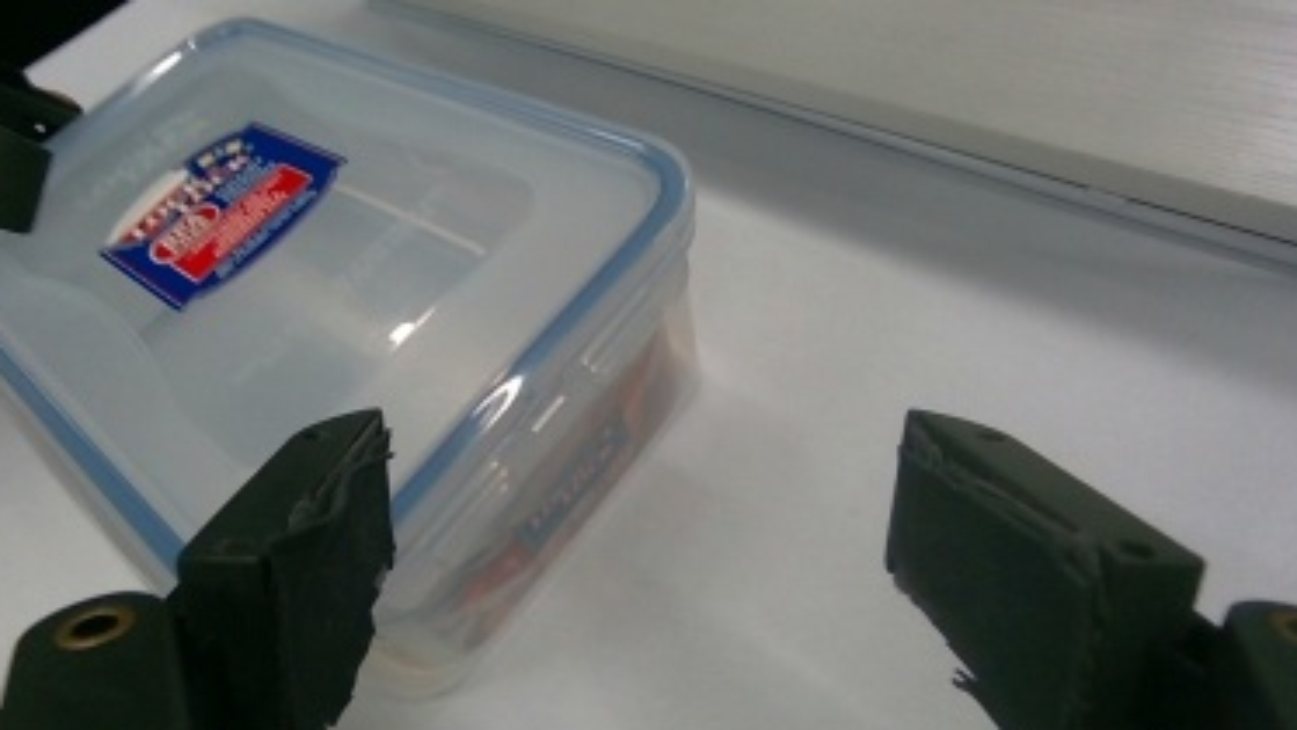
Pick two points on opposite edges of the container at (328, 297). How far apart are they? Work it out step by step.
True size ≈ 12.7 cm
Opposite edges: (121, 551), (490, 89)
Size in the image = √((490 - 121)² + (551 - 89)²) = 591 px
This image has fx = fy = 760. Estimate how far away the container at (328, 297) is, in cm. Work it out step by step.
Depth = focal length · true size / size in the image = 760 · 12.7 / 591 = 16.3 cm
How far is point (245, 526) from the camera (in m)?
0.07
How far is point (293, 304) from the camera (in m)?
0.16
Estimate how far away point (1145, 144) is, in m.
0.19
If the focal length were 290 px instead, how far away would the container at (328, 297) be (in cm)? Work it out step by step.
Depth = focal length · true size / size in the image = 290 · 12.7 / 591 = 6.2 cm
